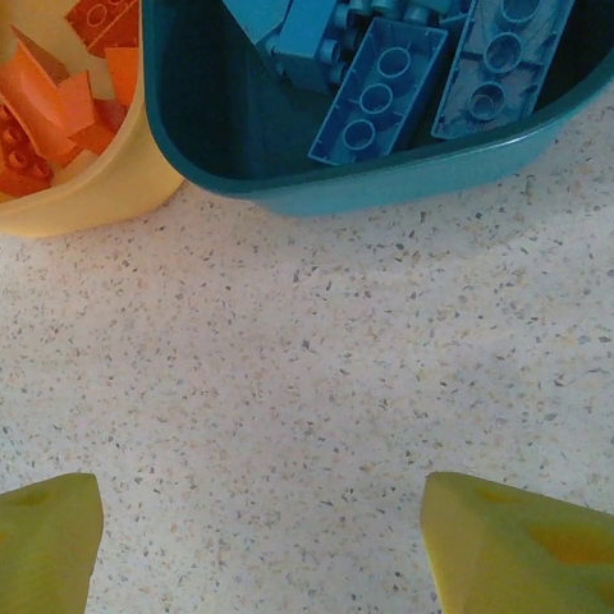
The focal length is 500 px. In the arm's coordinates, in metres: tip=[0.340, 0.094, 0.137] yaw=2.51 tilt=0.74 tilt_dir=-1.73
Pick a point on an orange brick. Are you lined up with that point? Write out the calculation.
Orange brick: at (13, 169)
Where the gripper would land if it went straight down: (377, 446)
Error right in the image: about -0.183 m
Error up in the image: about 0.146 m
Image right, in the arm's axes = (cos(yaw), sin(yaw)) = (cos(2.51), sin(2.51)) = (-0.807, 0.590)
Image up, in the arm's axes = (-sin(yaw), cos(yaw)) = (-0.590, -0.807)
Move = error right * image right + error up * image up = -0.183 * (-0.807, 0.590) + 0.146 * (-0.590, -0.807) = (0.062, -0.226) m
Target = tip + move = (0.340, 0.094) + (0.062, -0.226) = (0.402, -0.132) m
Length of the move = sqrt(0.062^2 + (-0.226)^2) = 0.234 m
Lined up (within 0.02 m)? 0.234 >= 0.02, so no
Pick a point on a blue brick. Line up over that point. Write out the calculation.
Blue brick: at (383, 96)
Where the gripper would land if it went straight down: (377, 446)
Error right in the image: about 0.015 m
Error up in the image: about 0.141 m
Image right, in the arm's axes = (cos(yaw), sin(yaw)) = (cos(2.51), sin(2.51)) = (-0.807, 0.590)
Image up, in the arm's axes = (-sin(yaw), cos(yaw)) = (-0.590, -0.807)
Move = error right * image right + error up * image up = 0.015 * (-0.807, 0.590) + 0.141 * (-0.590, -0.807) = (-0.095, -0.105) m
Target = tip + move = (0.340, 0.094) + (-0.095, -0.105) = (0.245, -0.011) m
Length of the move = sqrt((-0.095)^2 + (-0.105)^2) = 0.142 m
Lined up already (within 0.02 m)? 0.142 >= 0.02, so no
